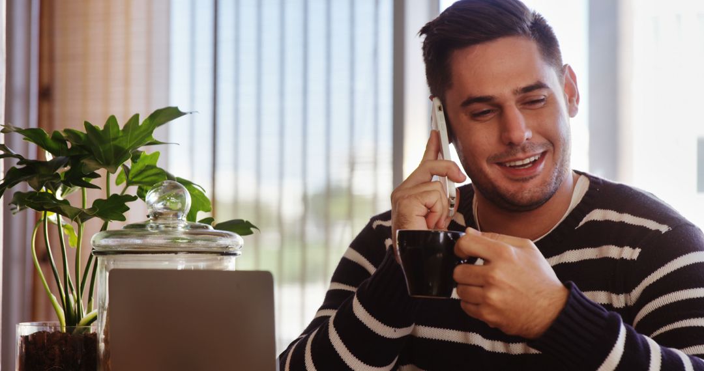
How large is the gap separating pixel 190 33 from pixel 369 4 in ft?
2.64

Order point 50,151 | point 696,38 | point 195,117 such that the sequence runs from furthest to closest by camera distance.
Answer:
point 195,117, point 696,38, point 50,151

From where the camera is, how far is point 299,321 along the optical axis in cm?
305

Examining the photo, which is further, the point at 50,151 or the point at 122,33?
the point at 122,33

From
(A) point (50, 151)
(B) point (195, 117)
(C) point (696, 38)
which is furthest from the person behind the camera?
(B) point (195, 117)

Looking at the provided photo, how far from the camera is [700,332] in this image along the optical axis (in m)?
0.99

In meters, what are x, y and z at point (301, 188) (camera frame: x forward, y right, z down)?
(3.06, -0.21, 0.01)

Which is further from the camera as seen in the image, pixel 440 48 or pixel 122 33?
pixel 122 33

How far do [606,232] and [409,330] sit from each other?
14.4 inches

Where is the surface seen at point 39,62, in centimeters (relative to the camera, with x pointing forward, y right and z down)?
(323, -139, -54)

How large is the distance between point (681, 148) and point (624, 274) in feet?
5.55

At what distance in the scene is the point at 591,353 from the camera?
865 mm

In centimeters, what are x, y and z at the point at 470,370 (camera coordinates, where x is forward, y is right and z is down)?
(122, 20, 31)

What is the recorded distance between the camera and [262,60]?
3123mm

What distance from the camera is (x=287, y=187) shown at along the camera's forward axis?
308cm

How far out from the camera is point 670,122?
2643 millimetres

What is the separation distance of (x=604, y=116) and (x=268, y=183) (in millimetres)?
1377

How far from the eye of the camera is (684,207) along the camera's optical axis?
8.66ft

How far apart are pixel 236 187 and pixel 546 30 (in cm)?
203

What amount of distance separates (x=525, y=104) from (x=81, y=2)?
8.39 feet

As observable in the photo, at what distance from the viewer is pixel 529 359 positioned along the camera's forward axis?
117 centimetres

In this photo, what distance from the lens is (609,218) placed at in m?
1.21

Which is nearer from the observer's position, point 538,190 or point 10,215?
point 538,190
